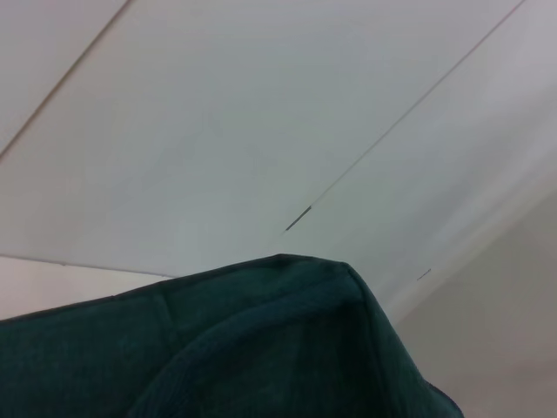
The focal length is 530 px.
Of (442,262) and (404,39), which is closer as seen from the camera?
(404,39)

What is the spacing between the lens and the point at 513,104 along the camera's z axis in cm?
77.5

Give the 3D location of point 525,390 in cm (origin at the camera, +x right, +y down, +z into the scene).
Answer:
(72.4, 51.6, 153.9)

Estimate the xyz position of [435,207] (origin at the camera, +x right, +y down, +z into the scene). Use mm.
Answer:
(289, -7, 947)

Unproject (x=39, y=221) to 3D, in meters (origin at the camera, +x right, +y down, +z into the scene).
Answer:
(-0.173, 0.008, 0.396)

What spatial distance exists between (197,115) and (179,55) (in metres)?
0.062

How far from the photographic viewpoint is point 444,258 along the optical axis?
4.384 feet

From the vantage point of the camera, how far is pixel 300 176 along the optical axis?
571 millimetres

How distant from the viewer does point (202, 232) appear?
542mm

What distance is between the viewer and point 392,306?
1428 mm

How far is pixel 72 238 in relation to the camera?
0.432 metres

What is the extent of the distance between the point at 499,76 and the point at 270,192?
13.46 inches

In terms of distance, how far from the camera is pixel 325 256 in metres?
0.809

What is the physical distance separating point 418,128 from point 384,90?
0.435 ft

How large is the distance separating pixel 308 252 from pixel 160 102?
424 millimetres

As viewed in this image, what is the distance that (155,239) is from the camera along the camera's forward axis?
0.503 meters

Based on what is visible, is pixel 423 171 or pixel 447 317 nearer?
pixel 423 171

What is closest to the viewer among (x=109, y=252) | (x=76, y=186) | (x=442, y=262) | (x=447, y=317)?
(x=76, y=186)

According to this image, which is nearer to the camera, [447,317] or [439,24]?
[439,24]

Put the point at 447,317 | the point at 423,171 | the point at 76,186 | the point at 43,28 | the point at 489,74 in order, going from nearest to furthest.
the point at 43,28 → the point at 76,186 → the point at 489,74 → the point at 423,171 → the point at 447,317

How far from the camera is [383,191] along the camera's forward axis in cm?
74.0

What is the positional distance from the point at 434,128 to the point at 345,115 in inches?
7.86

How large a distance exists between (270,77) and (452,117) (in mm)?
351
